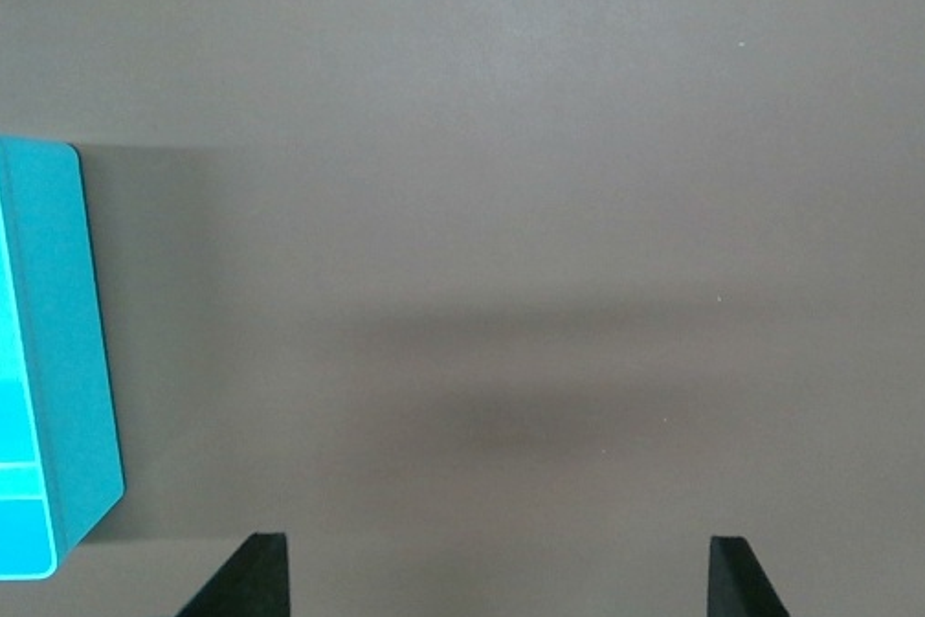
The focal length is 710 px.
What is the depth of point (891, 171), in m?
0.55
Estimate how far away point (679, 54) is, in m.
0.54
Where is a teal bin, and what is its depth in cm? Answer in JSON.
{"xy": [66, 469], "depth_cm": 52.6}
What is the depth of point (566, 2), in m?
0.53
